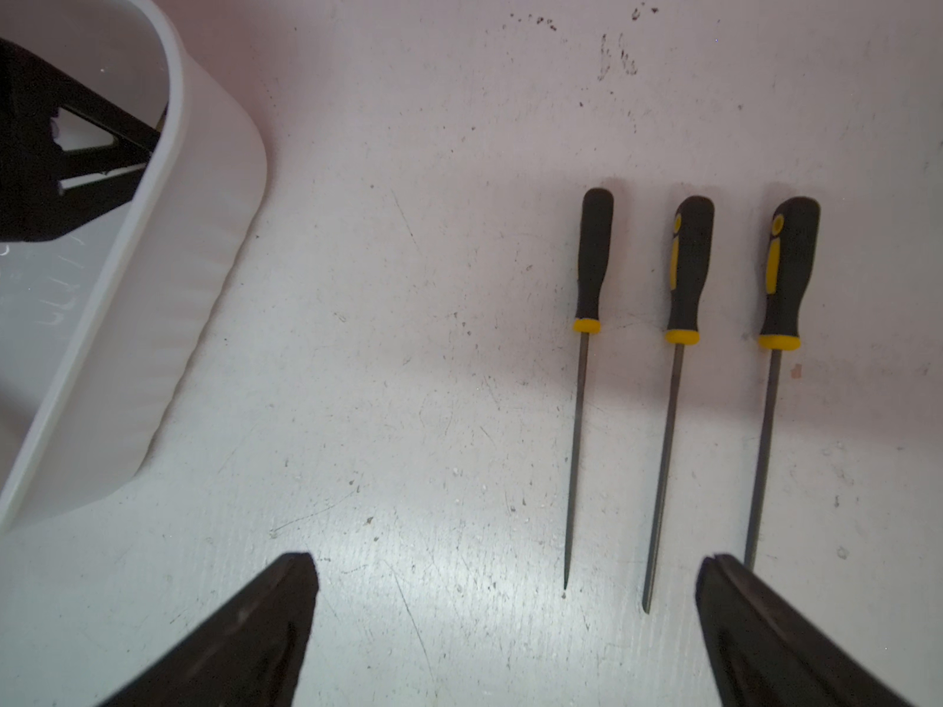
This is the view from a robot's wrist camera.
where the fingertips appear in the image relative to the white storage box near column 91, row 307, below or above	below
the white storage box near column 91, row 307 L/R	left
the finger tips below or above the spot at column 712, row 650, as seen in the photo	above
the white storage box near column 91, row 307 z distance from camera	16 cm
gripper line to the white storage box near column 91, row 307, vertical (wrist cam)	3 cm up
